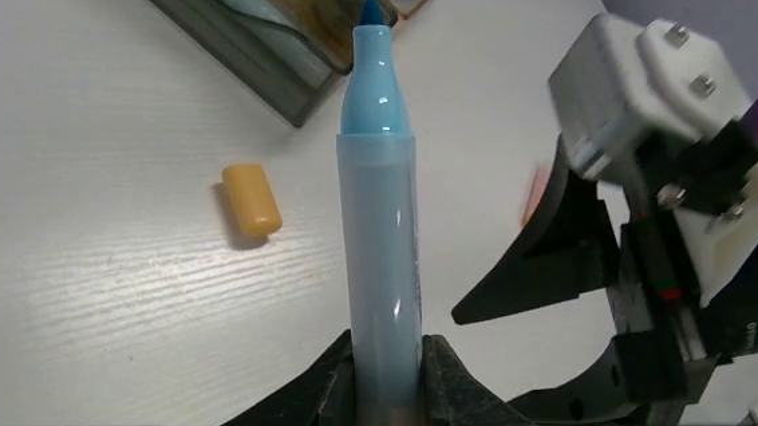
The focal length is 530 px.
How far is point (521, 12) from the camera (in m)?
0.567
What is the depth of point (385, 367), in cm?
11.7
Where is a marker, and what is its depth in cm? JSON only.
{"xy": [376, 146], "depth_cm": 10.5}
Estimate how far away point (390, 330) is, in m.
0.114
